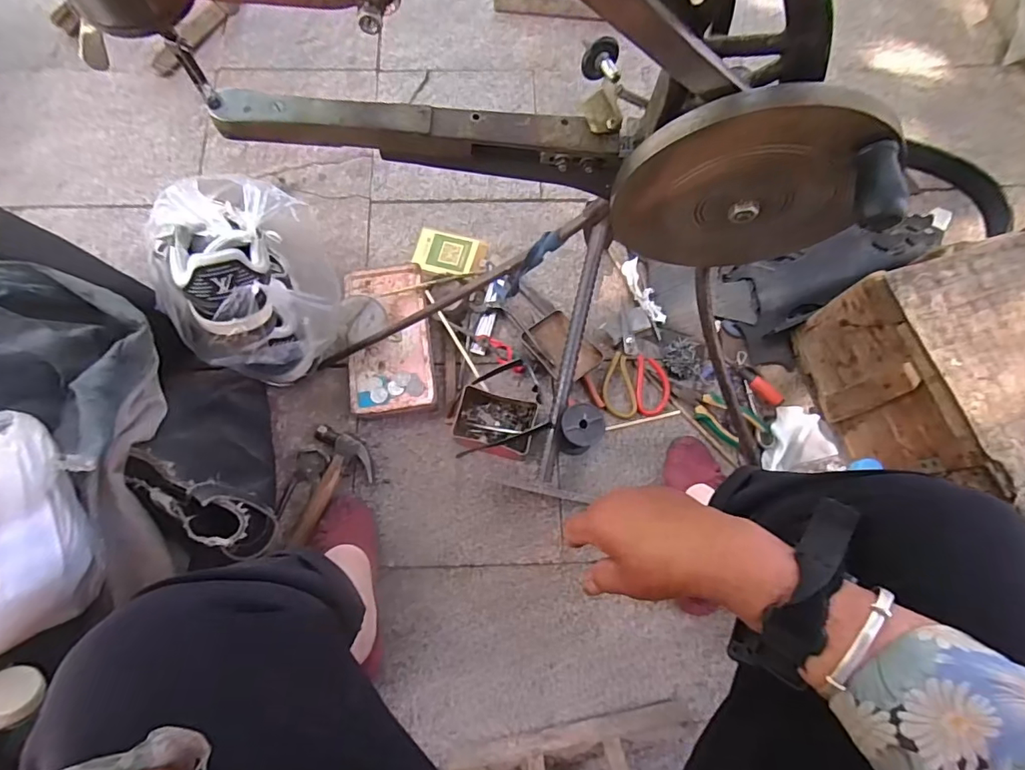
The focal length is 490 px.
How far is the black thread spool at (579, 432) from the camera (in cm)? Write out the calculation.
Edge pixels: (578, 402), (578, 455)
Actual size ≈ 7.5 cm
Size in the image = 455 − 402 = 53 px
Distance from the camera = focal length × actual size ÷ size in the image = 490 × 7.5 ÷ 53 = 69.3 cm
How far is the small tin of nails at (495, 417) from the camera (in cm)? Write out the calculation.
Edge pixels: (454, 420), (531, 441)
Actual size ≈ 11.8 cm
Size in the image = √((531 − 454)² + (441 − 420)²) = 80 px
Distance from the camera = focal length × actual size ÷ size in the image = 490 × 11.8 ÷ 80 = 72.3 cm
